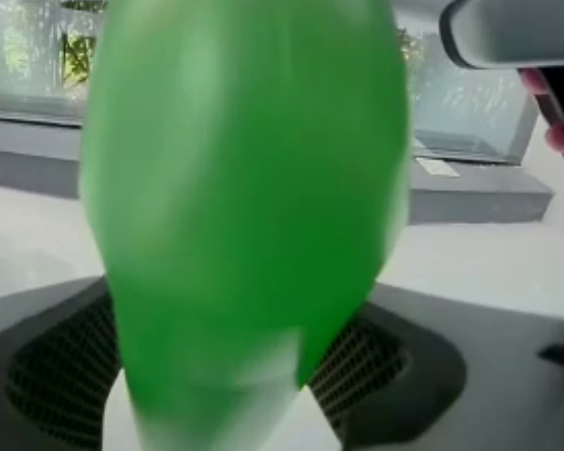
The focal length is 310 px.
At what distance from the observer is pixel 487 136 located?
1.383ft

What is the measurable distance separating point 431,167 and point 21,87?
0.522m

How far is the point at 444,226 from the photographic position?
350 mm

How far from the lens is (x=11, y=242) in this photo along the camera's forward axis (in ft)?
0.725

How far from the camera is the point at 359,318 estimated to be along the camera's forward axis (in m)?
0.090

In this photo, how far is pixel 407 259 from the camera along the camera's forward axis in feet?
1.027

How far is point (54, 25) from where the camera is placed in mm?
239

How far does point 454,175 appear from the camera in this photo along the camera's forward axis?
1.196 feet

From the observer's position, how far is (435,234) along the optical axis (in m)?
0.341

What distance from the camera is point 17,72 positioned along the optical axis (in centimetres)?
25.9

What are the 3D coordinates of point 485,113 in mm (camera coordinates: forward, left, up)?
(401, -294, 136)

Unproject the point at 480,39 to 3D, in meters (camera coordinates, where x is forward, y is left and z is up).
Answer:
(0.085, -0.069, 0.054)

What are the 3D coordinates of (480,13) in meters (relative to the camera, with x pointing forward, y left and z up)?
(0.079, -0.068, 0.061)
